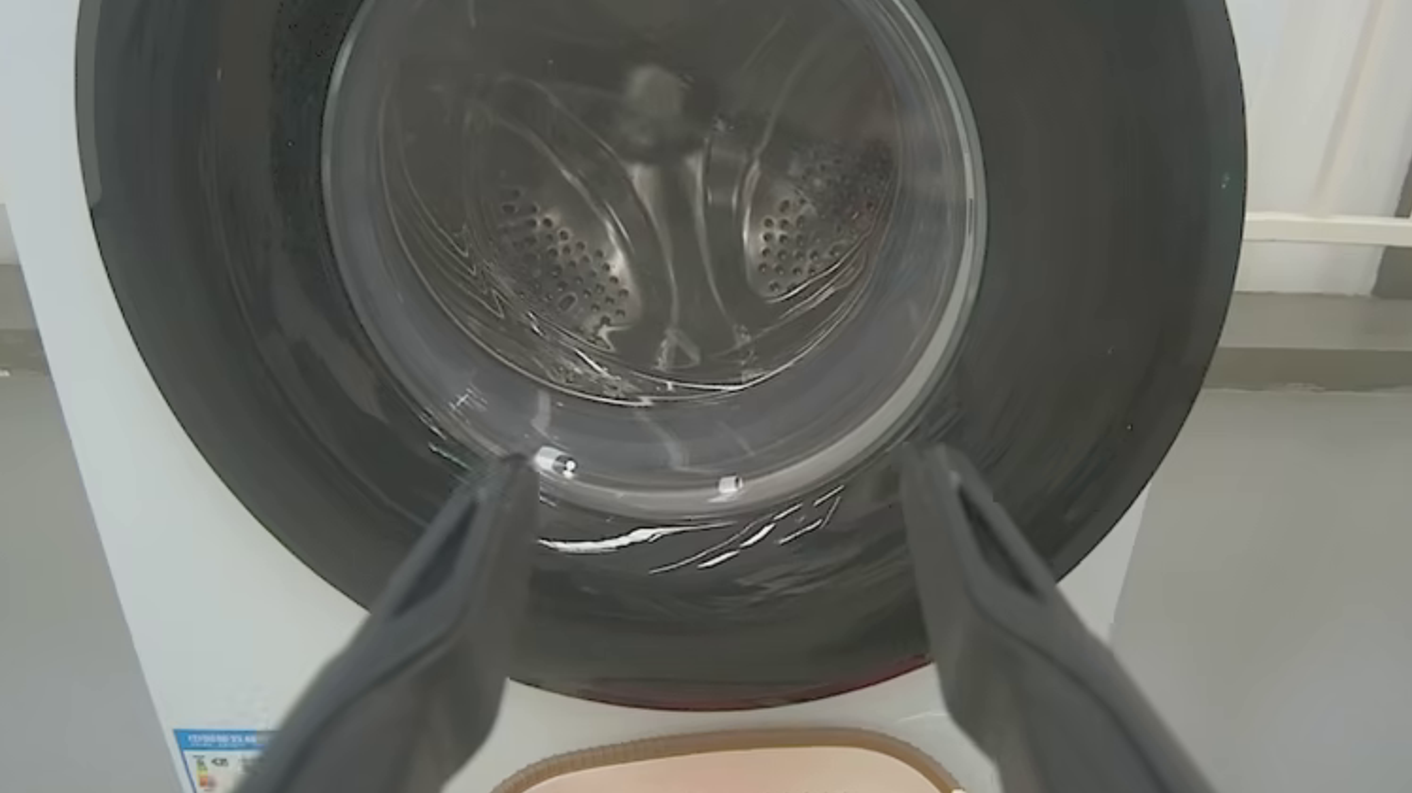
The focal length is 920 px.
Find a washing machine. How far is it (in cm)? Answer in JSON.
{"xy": [621, 27], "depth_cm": 42.9}
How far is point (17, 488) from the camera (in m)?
1.044
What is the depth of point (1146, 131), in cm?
36.9
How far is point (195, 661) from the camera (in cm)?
54.3
